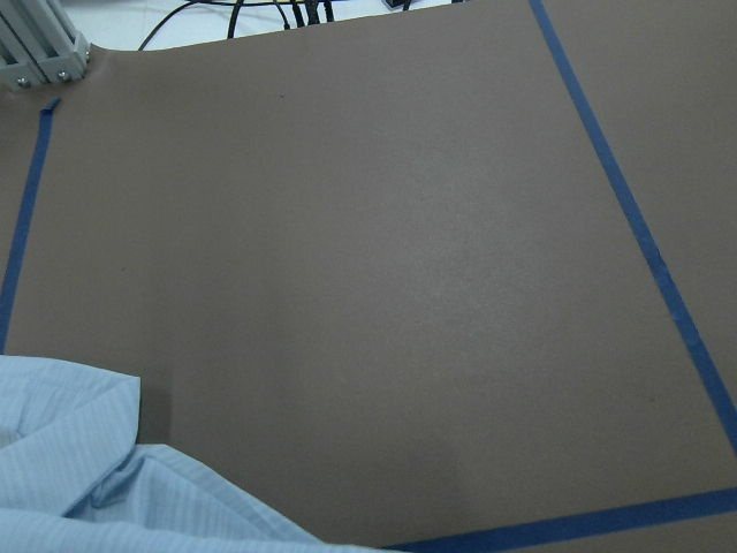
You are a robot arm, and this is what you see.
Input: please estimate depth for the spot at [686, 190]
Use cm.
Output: The camera is 33.9 centimetres from the spot at [686, 190].
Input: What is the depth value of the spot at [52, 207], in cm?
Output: 37.1 centimetres, roughly.
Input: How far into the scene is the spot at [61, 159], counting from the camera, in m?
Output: 0.394 metres or so.
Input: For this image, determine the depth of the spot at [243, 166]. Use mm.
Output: It's roughly 378 millimetres from the lens.
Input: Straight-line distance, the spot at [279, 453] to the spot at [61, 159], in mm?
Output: Roughly 280 millimetres.
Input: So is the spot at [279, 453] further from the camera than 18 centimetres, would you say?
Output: yes
